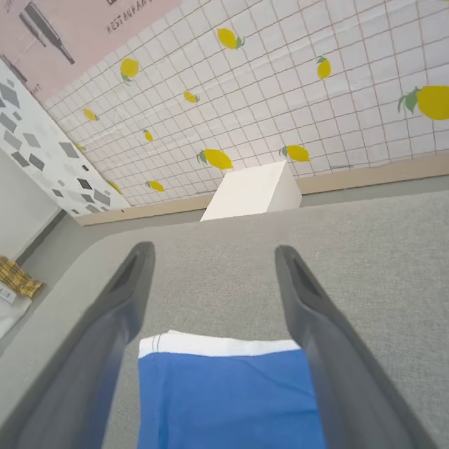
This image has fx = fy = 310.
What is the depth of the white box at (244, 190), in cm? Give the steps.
Real size ~ 24.8 cm
Edges: (214, 195), (296, 184)
Apparent size = sqrt((296 - 214)**2 + (195 - 184)**2) = 83 px
Depth = focal length * real size / apparent size = 310 * 24.8 / 83 = 92.6 cm
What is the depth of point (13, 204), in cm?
189.0
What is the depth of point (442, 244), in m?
0.268
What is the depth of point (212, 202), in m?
0.957
